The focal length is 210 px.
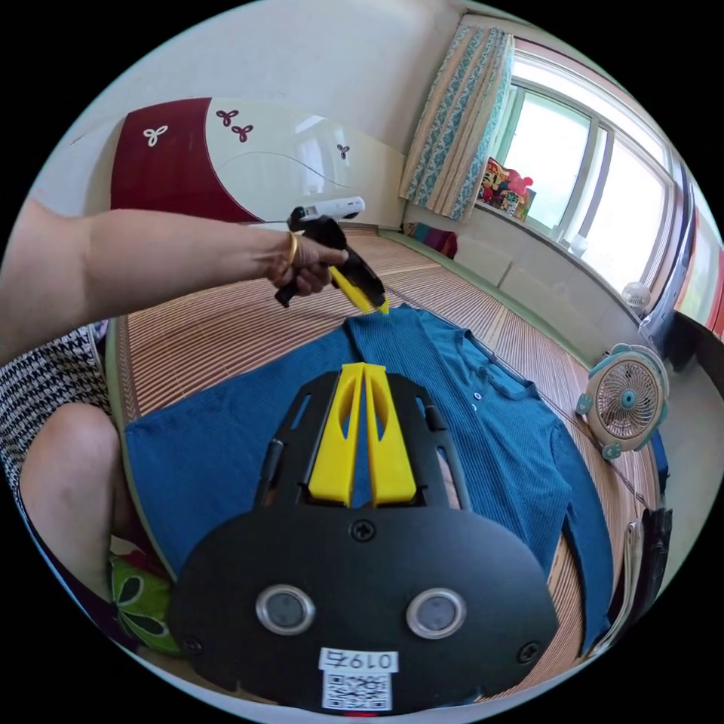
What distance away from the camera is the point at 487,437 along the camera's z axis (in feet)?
1.081

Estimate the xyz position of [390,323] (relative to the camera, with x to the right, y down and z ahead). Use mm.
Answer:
(59, -102, 488)

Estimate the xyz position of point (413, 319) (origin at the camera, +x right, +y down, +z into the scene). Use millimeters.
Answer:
(126, -122, 532)

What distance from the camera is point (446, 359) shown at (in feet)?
1.532

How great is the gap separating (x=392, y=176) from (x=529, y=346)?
1.566 m

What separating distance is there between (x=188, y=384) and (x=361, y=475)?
0.309 metres

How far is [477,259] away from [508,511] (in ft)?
5.646

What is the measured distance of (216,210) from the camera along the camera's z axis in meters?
0.638

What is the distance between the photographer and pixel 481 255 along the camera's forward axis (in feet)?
4.522

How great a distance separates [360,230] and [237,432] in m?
1.500

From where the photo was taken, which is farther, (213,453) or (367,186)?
(367,186)

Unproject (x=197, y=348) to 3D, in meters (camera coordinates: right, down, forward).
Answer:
(-0.322, -0.036, 0.331)

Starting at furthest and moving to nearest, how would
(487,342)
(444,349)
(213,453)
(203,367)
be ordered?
(487,342) → (444,349) → (203,367) → (213,453)

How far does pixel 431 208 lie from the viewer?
52.49 inches

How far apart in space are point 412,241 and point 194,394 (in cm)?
177.1

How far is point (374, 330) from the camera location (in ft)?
1.480

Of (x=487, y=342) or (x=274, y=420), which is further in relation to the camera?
(x=487, y=342)

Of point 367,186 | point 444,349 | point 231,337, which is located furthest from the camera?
point 367,186

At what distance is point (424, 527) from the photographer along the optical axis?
0.044 metres

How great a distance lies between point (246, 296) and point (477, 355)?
2.068ft

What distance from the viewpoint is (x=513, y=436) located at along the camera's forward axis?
0.358m

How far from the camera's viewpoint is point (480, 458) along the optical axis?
304 millimetres
